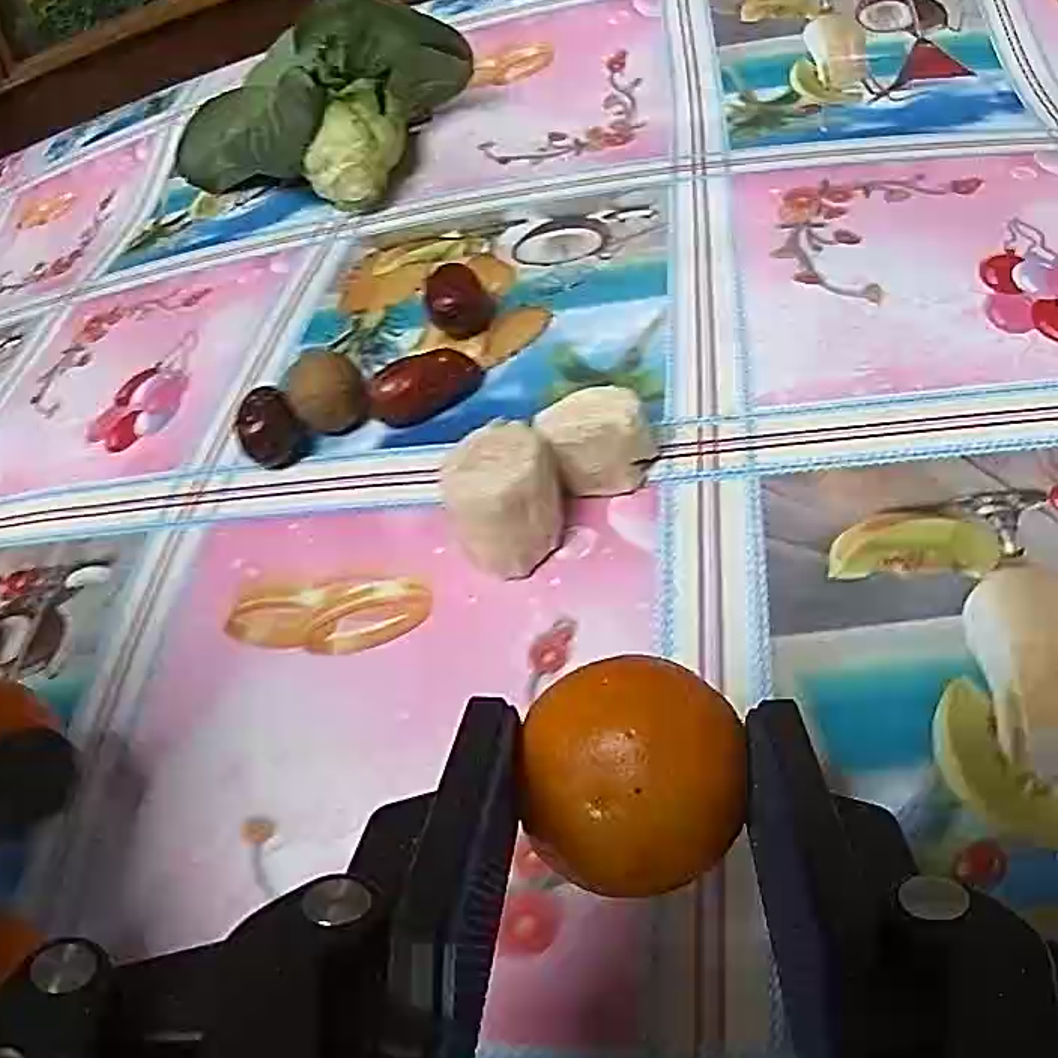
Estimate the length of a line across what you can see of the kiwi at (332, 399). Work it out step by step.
Real span ≈ 2.5 cm
Edges: (305, 350), (349, 431)
Span in the image = sqrt((349 - 305)^2 + (431 - 350)^2) = 92 px
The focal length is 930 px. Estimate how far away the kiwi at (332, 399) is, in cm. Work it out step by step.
Distance = focal length * real span / span in the image = 930 * 2.5 / 92 = 25.3 cm
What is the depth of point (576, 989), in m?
0.136
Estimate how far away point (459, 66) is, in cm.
36.3
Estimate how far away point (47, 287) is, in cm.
38.5
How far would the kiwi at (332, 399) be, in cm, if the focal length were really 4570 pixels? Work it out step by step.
Distance = focal length * real span / span in the image = 4570 * 2.5 / 92 = 124.2 cm
